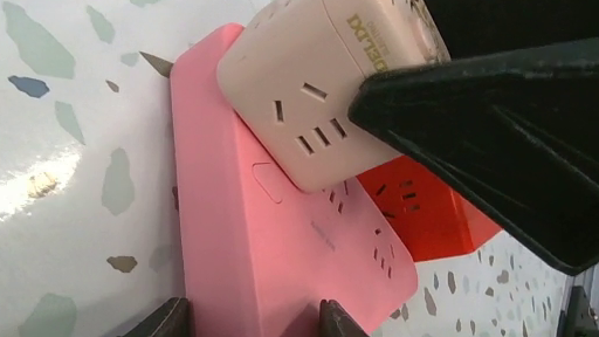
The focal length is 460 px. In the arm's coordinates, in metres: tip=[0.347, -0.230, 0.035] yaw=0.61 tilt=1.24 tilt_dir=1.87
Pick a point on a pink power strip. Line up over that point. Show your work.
Pink power strip: pixel (270, 241)
Where the gripper would land: (252, 307)
Gap right in the picture ≈ -0.003 m
Gap up in the picture ≈ 0.019 m
Picture right, in the arm's axes = (cos(yaw), sin(yaw)) = (cos(0.61), sin(0.61)) = (0.820, 0.573)
Picture up, in the arm's axes = (-sin(yaw), cos(yaw)) = (-0.573, 0.820)
Move = gap right × picture right + gap up × picture up = -0.003 × (0.820, 0.573) + 0.019 × (-0.573, 0.820) = (-0.013, 0.014) m
Target = tip + move = (0.347, -0.230) + (-0.013, 0.014) = (0.334, -0.216) m
Distance to move = √((-0.013)² + 0.014²) = 0.019 m
Lined up already (within 0.02 m)? 0.019 < 0.02, so yes
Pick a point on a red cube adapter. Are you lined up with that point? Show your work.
Red cube adapter: pixel (434, 211)
Where the gripper would land: (252, 307)
Gap right in the picture ≈ 0.098 m
Gap up in the picture ≈ 0.051 m
Picture right, in the arm's axes = (cos(yaw), sin(yaw)) = (cos(0.61), sin(0.61)) = (0.820, 0.573)
Picture up, in the arm's axes = (-sin(yaw), cos(yaw)) = (-0.573, 0.820)
Move = gap right × picture right + gap up × picture up = 0.098 × (0.820, 0.573) + 0.051 × (-0.573, 0.820) = (0.051, 0.098) m
Target = tip + move = (0.347, -0.230) + (0.051, 0.098) = (0.398, -0.132) m
Distance to move = √(0.051² + 0.098²) = 0.110 m
Lined up (within 0.02 m)? 0.110 ≥ 0.02, so no
